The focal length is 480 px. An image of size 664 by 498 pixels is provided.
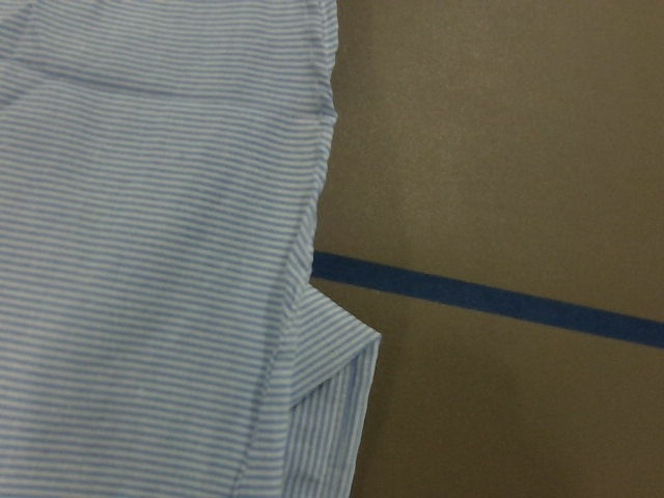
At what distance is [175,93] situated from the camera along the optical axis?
0.17 m

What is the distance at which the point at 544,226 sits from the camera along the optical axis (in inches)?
7.32

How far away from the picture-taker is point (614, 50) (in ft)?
0.67

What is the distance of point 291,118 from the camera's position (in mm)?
174

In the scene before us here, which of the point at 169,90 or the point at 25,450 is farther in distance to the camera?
the point at 169,90

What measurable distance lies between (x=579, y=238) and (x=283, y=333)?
12.0cm

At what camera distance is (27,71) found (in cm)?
17.3

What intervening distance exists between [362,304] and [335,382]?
0.03 metres

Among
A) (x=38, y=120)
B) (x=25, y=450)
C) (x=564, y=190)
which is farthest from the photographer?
(x=564, y=190)

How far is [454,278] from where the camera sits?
17.9 centimetres

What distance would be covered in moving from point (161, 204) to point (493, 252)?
121 mm

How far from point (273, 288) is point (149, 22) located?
112 millimetres

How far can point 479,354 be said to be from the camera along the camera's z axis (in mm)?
174

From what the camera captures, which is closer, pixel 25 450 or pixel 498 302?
pixel 25 450

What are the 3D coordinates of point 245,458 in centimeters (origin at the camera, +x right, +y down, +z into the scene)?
(-2.7, 6.5, 14.7)

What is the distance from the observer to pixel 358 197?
181 mm

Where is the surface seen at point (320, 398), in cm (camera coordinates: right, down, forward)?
(-0.4, 5.0, 15.8)

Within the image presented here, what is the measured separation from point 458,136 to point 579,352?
0.307ft

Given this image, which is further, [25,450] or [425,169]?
[425,169]

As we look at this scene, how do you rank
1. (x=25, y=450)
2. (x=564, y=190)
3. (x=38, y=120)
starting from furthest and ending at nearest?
(x=564, y=190) > (x=38, y=120) > (x=25, y=450)

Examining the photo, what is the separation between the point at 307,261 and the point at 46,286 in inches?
3.24

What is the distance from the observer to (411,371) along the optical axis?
0.17m

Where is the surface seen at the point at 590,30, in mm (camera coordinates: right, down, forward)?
(111, -93, 206)
